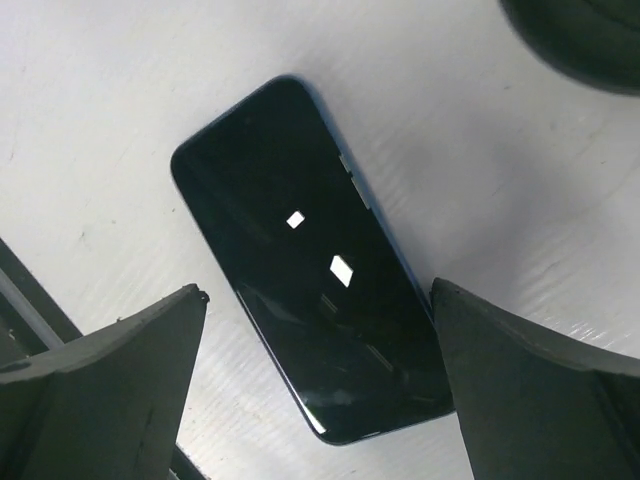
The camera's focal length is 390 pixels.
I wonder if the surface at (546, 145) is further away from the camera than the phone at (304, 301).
No.
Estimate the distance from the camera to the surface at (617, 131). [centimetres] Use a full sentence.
The surface at (617, 131) lies at roughly 13 centimetres from the camera.
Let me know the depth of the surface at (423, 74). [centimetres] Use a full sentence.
Seen from the camera, the surface at (423, 74) lies at a depth of 14 centimetres.
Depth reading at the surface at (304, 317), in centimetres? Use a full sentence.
The surface at (304, 317) lies at roughly 16 centimetres from the camera.
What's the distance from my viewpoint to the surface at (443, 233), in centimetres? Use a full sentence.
The camera is separated from the surface at (443, 233) by 15 centimetres.
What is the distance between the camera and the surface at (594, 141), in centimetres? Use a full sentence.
The surface at (594, 141) lies at roughly 13 centimetres from the camera.
